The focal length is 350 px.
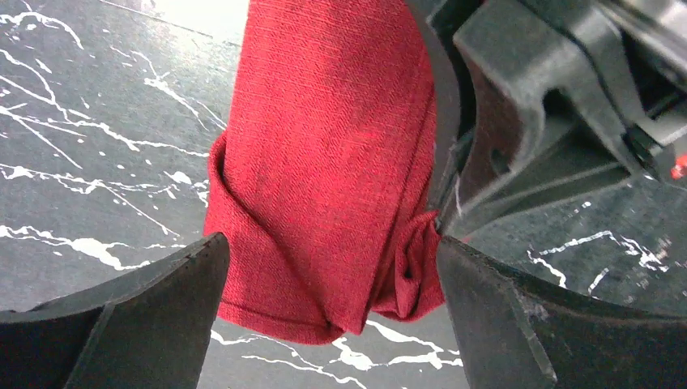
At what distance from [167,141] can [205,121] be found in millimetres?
22

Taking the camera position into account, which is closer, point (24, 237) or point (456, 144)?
point (456, 144)

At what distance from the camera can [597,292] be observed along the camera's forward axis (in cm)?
19.6

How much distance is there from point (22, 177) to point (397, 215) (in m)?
0.192

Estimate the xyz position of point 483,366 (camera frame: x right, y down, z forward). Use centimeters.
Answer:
(4.3, 5.0, 10.2)

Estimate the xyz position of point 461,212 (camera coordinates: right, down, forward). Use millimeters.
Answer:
(47, 6, 131)

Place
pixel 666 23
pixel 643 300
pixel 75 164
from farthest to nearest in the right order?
pixel 643 300 → pixel 75 164 → pixel 666 23

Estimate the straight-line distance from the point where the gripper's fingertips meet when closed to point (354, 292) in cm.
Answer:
3.6

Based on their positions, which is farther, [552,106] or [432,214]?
[432,214]

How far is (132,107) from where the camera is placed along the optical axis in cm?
16.5

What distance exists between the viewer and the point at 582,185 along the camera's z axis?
0.130 meters

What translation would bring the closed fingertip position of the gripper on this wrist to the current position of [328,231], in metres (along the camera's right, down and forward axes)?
(-0.002, -0.001, 0.021)

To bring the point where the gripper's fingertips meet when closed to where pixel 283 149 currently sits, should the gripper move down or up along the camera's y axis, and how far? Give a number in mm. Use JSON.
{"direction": "up", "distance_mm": 40}

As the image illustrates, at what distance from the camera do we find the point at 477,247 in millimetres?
187

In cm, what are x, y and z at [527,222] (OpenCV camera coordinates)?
(10.0, 1.3, 18.2)

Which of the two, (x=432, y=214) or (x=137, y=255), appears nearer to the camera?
(x=432, y=214)

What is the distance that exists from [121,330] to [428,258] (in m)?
0.124

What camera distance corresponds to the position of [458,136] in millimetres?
115

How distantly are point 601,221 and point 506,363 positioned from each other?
0.447 ft

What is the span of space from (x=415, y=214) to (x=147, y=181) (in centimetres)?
13.6

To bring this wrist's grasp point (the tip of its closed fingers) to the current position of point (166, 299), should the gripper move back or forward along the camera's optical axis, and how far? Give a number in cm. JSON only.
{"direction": "back", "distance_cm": 5.5}

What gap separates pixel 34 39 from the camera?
15.6 centimetres

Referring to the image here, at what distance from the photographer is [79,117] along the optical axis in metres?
0.167

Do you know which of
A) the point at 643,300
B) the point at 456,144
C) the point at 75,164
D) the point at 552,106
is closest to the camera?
the point at 552,106

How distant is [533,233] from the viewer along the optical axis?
184 millimetres

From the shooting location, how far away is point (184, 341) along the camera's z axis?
105mm

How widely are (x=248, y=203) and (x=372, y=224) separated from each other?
5.9 cm
